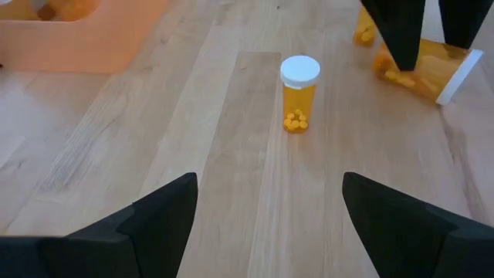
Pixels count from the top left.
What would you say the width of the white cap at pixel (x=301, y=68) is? 2.6 cm
